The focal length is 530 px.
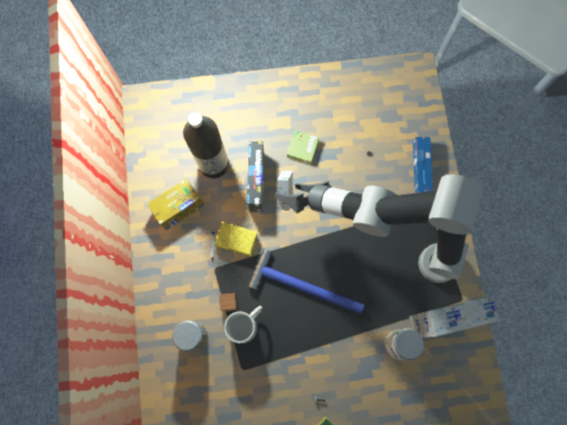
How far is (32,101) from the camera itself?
2.270 metres

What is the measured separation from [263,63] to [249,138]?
2.832 ft

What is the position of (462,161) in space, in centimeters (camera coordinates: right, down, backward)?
(74.4, -21.0, -217.7)

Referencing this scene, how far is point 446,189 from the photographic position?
3.162 feet

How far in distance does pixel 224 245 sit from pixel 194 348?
284 mm

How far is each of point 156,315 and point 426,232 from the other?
2.550ft

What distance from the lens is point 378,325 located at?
1.411m

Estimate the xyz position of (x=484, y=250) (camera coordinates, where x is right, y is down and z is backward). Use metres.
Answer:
(0.803, 0.150, -2.084)

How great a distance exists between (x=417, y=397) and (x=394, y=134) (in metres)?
0.738

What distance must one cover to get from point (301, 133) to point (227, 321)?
571 mm

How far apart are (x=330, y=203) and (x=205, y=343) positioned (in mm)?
524

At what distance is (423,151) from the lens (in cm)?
149.0

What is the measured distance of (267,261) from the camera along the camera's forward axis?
1438 millimetres

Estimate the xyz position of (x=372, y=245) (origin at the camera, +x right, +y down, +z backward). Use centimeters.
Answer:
(24.8, 9.2, -146.6)

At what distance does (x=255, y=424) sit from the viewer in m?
1.354

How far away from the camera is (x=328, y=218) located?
1.488 metres

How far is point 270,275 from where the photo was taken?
56.11 inches

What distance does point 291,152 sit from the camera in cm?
150.7
